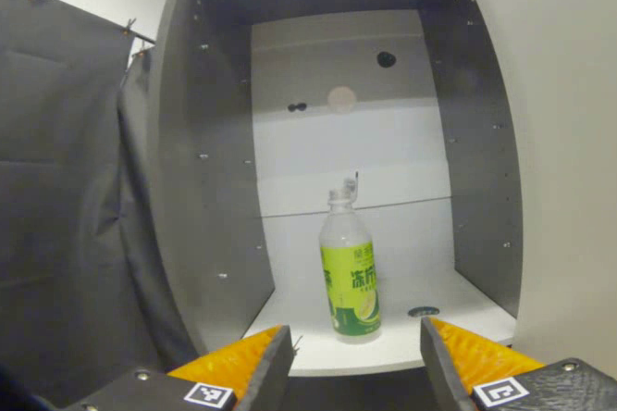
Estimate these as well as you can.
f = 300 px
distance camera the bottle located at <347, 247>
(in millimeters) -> It's roughly 327 mm from the lens.
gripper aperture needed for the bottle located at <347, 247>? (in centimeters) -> Probably around 5.9 cm.
